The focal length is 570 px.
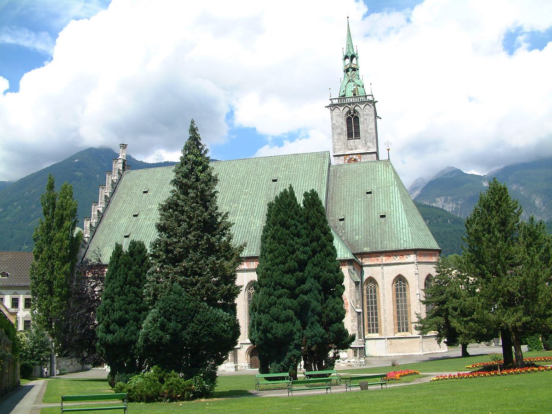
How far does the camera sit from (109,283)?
2934cm

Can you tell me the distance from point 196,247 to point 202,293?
2.20 metres

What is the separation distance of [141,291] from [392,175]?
3114 cm

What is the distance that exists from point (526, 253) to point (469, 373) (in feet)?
20.4

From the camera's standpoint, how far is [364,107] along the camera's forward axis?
2712 inches

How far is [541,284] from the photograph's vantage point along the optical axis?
83.5 feet

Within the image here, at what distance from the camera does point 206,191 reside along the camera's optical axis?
26703mm

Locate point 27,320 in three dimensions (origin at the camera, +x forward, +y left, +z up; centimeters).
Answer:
(6400, 2806, -1287)

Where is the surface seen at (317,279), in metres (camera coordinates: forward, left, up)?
(30.25, -2.22, -3.90)

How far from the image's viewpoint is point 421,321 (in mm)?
42719

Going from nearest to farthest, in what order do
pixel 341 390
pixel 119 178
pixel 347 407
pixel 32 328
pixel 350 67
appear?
pixel 347 407, pixel 341 390, pixel 32 328, pixel 119 178, pixel 350 67

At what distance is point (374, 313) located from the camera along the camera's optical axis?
1924 inches

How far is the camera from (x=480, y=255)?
88.6ft

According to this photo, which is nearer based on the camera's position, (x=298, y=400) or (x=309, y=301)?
(x=298, y=400)

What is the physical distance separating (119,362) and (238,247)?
342 inches

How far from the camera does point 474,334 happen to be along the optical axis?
2652 cm

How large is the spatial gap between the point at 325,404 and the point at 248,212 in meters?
33.9

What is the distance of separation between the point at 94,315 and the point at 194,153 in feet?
60.2

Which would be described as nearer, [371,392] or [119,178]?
[371,392]

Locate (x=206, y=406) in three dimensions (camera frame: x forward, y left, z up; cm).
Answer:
(2055, 251, -726)

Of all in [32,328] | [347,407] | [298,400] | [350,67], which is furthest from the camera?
[350,67]

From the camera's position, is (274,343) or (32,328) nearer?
(274,343)

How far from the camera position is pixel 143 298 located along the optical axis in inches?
1129
